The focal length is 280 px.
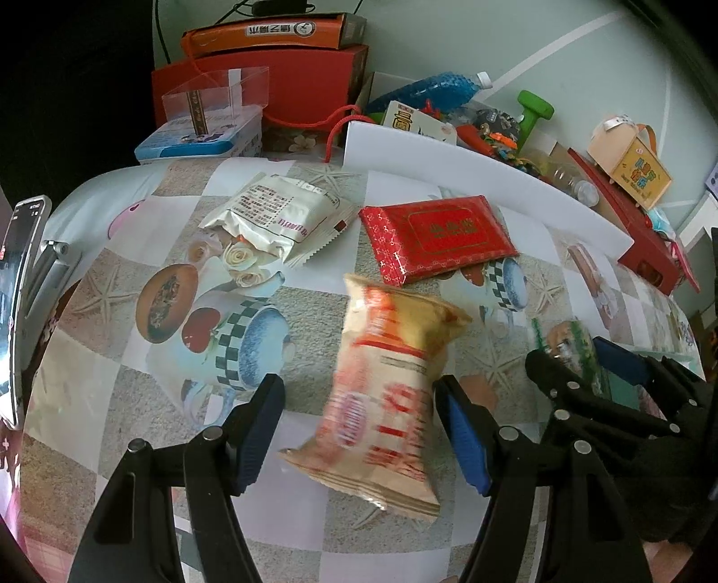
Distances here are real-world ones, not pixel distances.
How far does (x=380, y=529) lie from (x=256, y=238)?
0.16 metres

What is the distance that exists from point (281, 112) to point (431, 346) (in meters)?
0.34

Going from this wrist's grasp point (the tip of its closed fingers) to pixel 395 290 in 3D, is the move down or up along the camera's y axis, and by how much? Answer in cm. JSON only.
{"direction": "up", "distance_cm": 4.2}

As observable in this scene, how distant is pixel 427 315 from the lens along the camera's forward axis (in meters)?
0.11

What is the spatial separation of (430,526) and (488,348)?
10.4 cm

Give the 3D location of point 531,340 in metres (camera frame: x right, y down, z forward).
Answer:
(0.116, 0.021, 0.158)

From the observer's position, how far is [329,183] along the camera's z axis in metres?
0.19

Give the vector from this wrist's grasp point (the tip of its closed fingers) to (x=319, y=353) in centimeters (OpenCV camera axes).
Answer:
(-1.9, -1.3, 0.2)

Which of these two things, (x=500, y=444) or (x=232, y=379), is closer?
(x=500, y=444)

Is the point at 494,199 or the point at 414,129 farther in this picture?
the point at 414,129

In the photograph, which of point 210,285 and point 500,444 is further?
point 210,285

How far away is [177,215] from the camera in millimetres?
159

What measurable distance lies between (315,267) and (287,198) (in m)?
0.04

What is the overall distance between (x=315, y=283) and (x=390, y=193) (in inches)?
3.76

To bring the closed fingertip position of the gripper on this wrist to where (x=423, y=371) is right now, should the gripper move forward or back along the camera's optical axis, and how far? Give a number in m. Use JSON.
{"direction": "back", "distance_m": 0.032}

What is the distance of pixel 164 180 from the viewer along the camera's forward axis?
17.4 cm

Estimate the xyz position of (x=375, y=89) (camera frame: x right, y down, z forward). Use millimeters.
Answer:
(32, -396, 384)

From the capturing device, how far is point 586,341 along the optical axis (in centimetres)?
14.0

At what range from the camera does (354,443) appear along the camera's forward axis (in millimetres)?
86

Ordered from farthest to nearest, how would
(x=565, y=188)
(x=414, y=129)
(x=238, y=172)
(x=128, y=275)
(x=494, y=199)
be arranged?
(x=565, y=188)
(x=414, y=129)
(x=494, y=199)
(x=238, y=172)
(x=128, y=275)

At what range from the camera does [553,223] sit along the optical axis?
23.9cm

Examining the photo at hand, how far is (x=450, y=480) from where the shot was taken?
10.9cm

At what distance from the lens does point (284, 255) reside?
139 mm

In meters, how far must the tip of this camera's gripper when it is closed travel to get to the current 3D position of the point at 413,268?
0.07

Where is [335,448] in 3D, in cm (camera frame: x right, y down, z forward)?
(-0.7, 4.8, 8.5)

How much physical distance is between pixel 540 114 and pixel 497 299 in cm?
43.1

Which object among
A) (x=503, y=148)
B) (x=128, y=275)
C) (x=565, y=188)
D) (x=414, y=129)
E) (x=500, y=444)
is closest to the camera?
(x=500, y=444)
